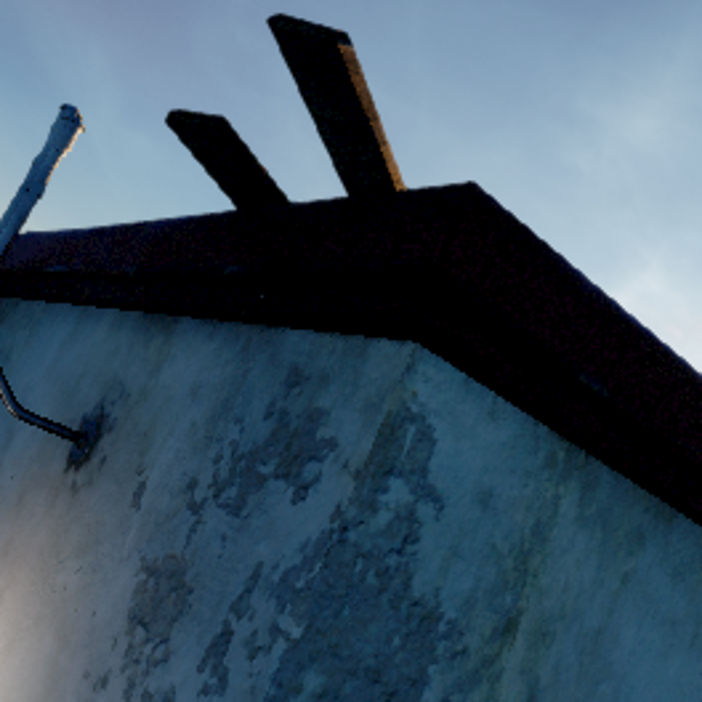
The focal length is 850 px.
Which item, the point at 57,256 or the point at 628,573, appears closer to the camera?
the point at 628,573

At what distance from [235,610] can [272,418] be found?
372 mm

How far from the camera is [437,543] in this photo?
5.00ft

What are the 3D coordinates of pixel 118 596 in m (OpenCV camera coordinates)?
(-0.48, 0.52, 1.84)

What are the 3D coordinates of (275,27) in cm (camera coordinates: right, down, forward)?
(-12, -54, 141)

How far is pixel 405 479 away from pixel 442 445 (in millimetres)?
98

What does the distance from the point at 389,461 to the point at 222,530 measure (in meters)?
0.40

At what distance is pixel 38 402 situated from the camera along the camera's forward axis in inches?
111

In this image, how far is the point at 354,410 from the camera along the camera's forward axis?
150cm

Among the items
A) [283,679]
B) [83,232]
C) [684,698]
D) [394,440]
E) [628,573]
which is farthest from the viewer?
[83,232]

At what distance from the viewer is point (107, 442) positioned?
7.41 feet

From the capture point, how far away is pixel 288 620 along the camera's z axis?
1.38 meters

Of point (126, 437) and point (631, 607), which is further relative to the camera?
point (126, 437)

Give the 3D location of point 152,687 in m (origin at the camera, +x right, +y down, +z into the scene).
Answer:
(-0.35, 0.61, 1.59)

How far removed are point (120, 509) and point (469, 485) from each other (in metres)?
0.89

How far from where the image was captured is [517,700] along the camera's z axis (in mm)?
1671

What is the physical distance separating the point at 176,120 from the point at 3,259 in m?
2.24

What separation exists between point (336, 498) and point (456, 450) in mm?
244

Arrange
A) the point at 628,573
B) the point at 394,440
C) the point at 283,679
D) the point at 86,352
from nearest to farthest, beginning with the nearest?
1. the point at 283,679
2. the point at 394,440
3. the point at 628,573
4. the point at 86,352

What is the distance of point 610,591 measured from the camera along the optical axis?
181 cm

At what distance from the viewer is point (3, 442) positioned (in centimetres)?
290

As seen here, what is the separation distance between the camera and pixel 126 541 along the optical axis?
75.9 inches
